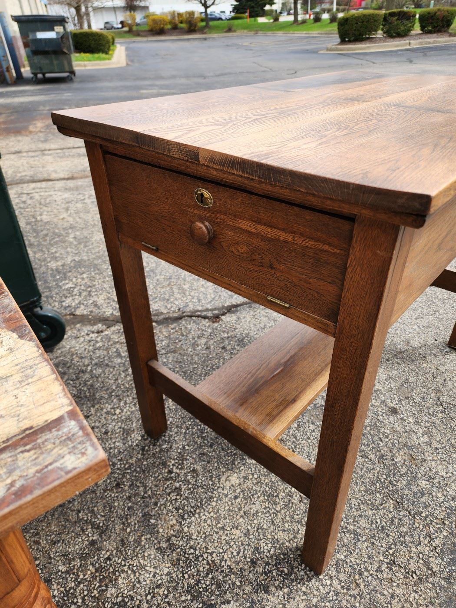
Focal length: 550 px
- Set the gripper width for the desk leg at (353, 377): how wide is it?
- 77 mm
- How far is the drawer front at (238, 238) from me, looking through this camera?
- 1005 mm
